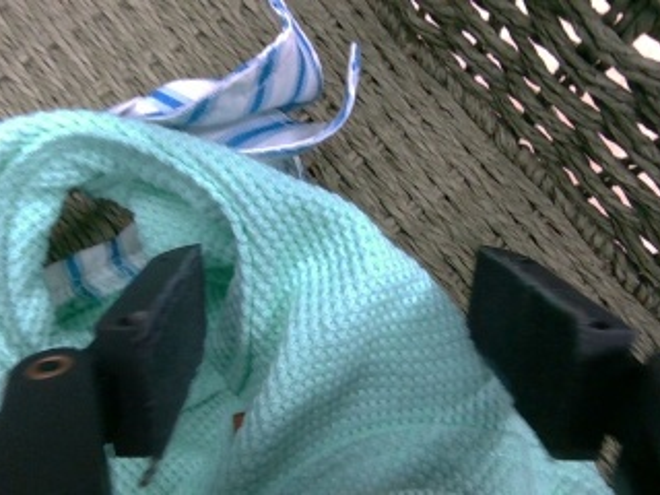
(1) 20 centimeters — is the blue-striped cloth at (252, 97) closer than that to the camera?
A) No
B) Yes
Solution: B
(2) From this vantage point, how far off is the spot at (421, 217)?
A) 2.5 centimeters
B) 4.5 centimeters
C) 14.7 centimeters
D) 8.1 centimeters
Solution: C
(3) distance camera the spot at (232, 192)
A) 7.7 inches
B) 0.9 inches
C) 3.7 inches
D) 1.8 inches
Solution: C
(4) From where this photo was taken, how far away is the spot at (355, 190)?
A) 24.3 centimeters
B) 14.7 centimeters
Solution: B
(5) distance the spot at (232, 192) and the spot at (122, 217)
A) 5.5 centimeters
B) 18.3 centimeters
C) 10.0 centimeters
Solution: A
